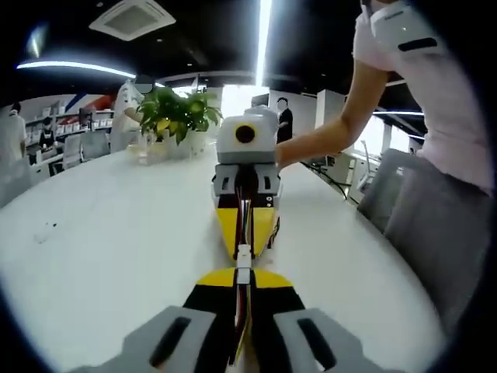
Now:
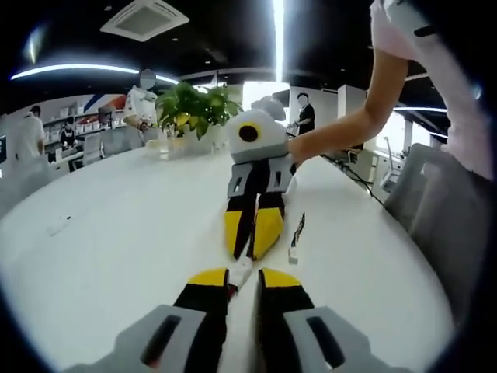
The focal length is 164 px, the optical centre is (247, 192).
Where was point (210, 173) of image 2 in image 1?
[190, 179]
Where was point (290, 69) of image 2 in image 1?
[271, 73]
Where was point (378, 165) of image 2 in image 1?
[356, 168]
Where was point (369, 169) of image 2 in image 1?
[346, 171]
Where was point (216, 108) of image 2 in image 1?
[195, 113]
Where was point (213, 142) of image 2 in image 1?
[192, 147]
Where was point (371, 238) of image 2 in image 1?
[347, 240]
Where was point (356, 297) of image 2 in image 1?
[334, 294]
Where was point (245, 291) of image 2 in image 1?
hidden
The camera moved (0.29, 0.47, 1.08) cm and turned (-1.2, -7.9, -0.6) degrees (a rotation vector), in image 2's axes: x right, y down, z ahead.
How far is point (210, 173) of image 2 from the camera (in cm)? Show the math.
Same point in image 1: (190, 179)
Lens distortion: small
Without the rotation = (190, 179) rotated by (1.2, 7.9, 0.6) degrees = (214, 176)
Parallax in x = 214 - 210 = 4 px, too small to triangulate
Estimated depth: about 40.4 cm
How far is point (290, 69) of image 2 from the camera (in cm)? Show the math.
Same point in image 1: (271, 73)
Lens distortion: too large to triangulate
Estimated depth: about 363.4 cm
